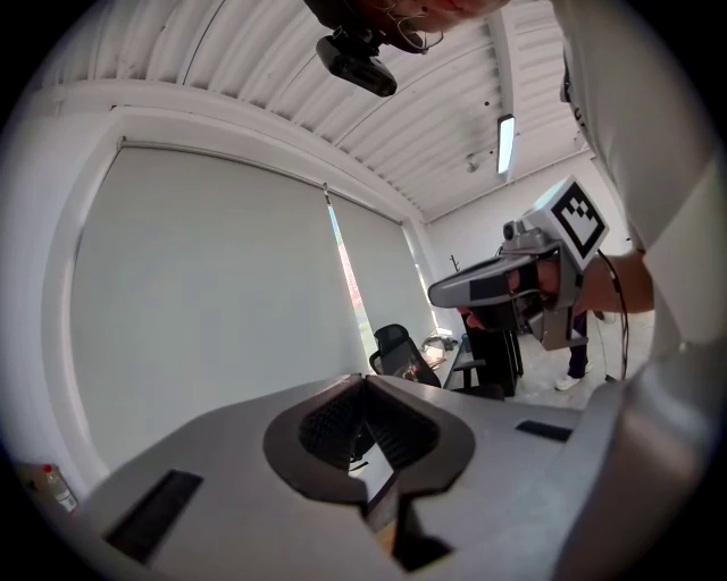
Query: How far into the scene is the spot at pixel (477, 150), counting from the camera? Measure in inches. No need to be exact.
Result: Roughly 76 in.
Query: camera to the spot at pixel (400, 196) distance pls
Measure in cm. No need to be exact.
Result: It's 285 cm away.
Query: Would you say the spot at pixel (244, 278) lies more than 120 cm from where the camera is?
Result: No.
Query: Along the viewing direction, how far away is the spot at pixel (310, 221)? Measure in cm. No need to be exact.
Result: That's 144 cm.
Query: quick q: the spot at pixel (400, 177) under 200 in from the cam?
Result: Yes.
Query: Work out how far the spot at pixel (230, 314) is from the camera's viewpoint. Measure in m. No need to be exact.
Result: 0.78 m, roughly.
